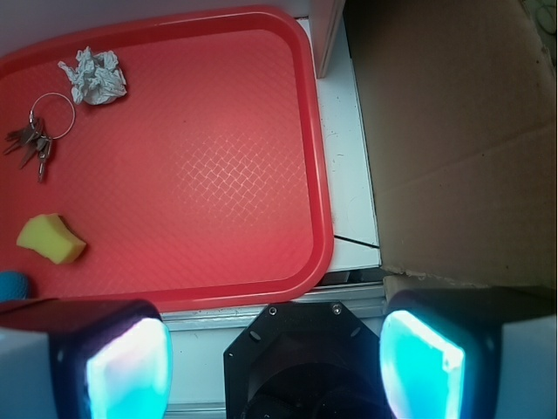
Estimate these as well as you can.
| measured depth of the sponge at pixel column 51, row 237 | 28.3 centimeters |
| pixel column 356, row 219 depth | 30.8 centimeters |
| ball pixel | column 13, row 284 |
| pixel column 188, row 190 depth from viewpoint | 31.5 centimeters |
